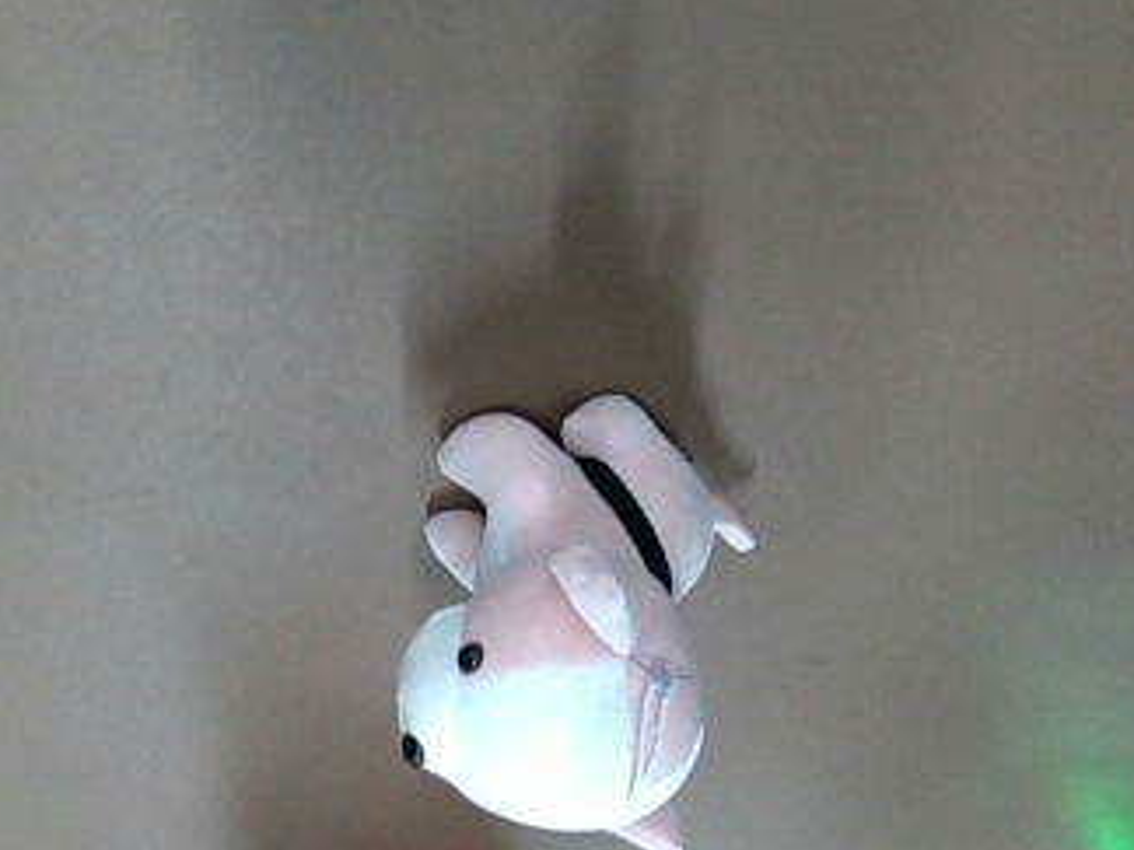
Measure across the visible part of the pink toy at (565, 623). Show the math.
True span ~ 17.9 cm
Endpoints: (521, 819), (618, 396)
Apparent span = sqrt((618 - 521)**2 + (819 - 396)**2) = 434 px
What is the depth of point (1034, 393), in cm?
61.7
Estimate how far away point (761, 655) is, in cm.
71.5
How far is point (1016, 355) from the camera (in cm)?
59.8
